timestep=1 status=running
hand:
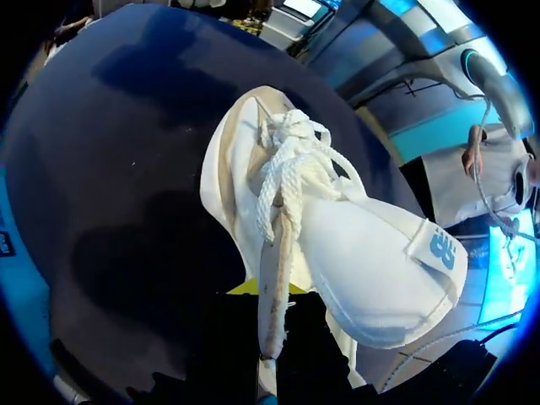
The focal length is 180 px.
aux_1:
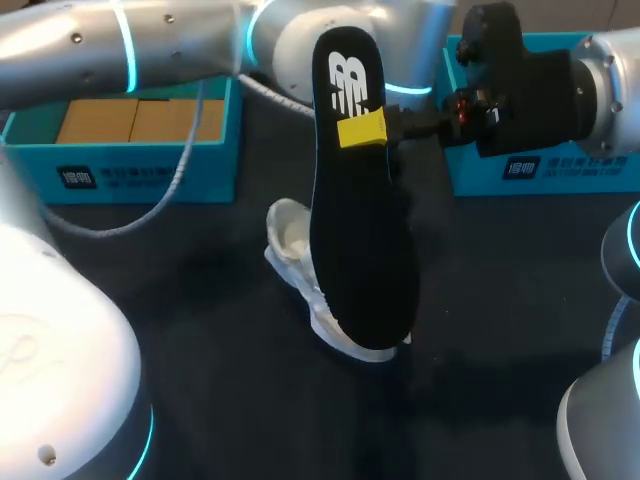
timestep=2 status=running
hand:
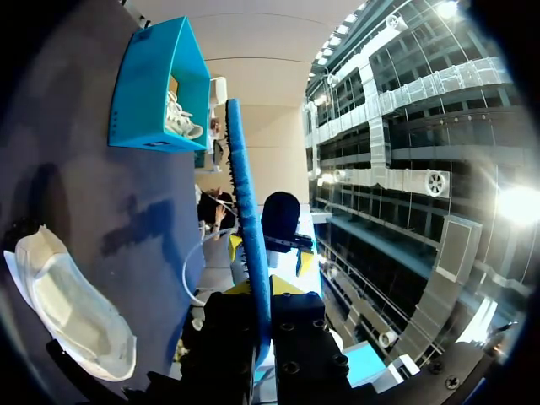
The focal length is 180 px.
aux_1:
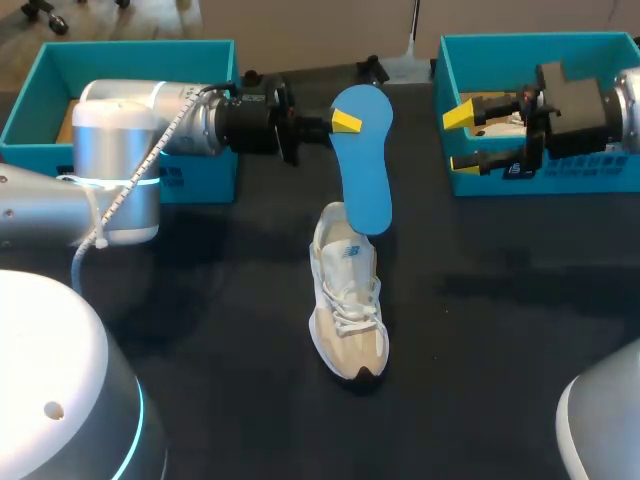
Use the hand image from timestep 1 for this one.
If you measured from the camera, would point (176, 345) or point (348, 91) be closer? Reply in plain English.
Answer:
Point (176, 345), I think.
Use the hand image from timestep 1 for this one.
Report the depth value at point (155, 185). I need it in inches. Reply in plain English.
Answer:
I'd say 7.2 inches.
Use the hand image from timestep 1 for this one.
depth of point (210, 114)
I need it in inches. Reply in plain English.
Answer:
Approximately 8.6 inches.
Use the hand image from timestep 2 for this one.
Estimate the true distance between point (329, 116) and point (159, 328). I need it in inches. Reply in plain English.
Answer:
roughly 279.0 inches
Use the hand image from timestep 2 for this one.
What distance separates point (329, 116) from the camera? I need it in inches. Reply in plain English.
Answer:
Somewhere near 227.4 inches.
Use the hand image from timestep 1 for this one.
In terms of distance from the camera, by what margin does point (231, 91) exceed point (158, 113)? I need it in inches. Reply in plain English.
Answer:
Estimated 1.9 inches.
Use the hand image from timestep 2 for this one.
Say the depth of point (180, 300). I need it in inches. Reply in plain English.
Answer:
22.1 inches from the camera.
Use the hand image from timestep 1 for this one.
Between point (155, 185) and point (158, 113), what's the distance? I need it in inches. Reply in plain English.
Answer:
My estimate is 4.2 inches.
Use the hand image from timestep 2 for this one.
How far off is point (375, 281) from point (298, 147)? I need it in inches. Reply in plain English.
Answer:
approx 184.1 inches
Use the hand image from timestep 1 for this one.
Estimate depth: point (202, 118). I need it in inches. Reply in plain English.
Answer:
Depth: 8.4 inches.
